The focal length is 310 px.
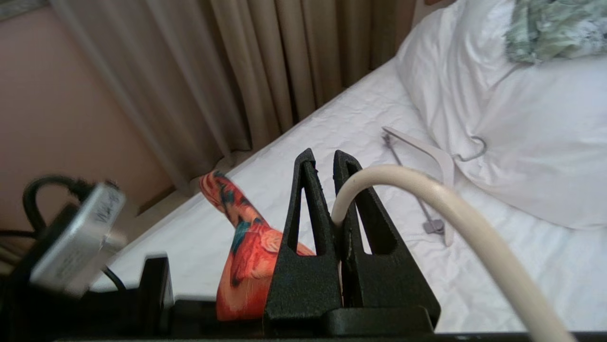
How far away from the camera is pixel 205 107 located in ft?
5.403

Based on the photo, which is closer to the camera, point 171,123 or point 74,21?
point 74,21

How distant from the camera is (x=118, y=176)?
1.566 meters

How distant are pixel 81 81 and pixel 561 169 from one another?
5.550ft

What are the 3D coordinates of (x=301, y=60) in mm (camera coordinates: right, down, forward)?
(-20, -605, 1674)

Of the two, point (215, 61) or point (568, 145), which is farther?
point (215, 61)

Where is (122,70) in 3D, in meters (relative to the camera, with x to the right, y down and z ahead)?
(-0.822, -0.453, 1.359)

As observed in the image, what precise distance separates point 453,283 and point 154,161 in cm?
157.2

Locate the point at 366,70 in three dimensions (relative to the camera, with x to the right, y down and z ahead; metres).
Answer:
(0.425, -0.700, 2.118)

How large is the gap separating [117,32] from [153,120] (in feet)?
1.464

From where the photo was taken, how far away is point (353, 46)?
190.8 centimetres

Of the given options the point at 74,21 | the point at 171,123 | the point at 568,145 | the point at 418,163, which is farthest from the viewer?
the point at 171,123

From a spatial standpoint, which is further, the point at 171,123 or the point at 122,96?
the point at 171,123

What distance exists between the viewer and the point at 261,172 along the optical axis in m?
1.012

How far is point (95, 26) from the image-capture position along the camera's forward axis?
47.41 inches

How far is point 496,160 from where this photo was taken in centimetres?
82.2

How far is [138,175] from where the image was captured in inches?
65.01

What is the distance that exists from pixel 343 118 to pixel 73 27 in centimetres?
108.0

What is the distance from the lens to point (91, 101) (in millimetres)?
1336

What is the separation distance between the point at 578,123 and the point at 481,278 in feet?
1.354

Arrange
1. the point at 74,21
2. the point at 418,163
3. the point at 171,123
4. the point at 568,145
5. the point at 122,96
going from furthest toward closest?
the point at 171,123, the point at 122,96, the point at 74,21, the point at 418,163, the point at 568,145

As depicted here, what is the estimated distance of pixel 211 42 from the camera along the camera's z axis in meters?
1.548

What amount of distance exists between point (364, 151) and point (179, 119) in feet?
3.596
